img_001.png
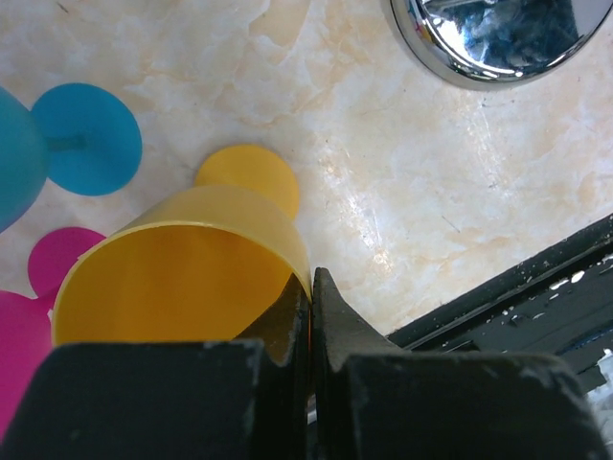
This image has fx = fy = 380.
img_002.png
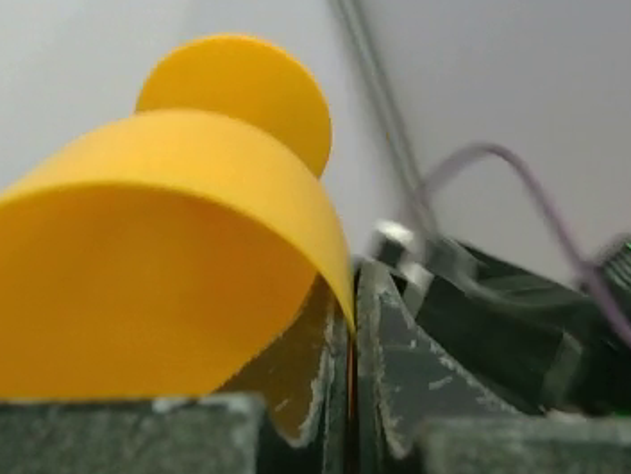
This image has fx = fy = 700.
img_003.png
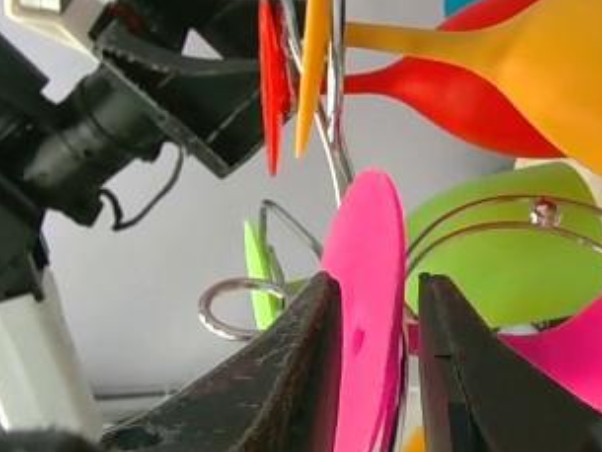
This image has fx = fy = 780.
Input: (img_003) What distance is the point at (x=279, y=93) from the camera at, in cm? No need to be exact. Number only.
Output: 31
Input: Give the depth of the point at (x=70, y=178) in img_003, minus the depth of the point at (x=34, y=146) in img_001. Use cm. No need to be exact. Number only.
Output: 32
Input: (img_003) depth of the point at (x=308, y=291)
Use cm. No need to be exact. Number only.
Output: 13
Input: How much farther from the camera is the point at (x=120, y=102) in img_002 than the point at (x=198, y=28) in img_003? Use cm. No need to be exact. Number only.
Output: 23
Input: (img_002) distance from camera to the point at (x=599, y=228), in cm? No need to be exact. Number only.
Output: 96
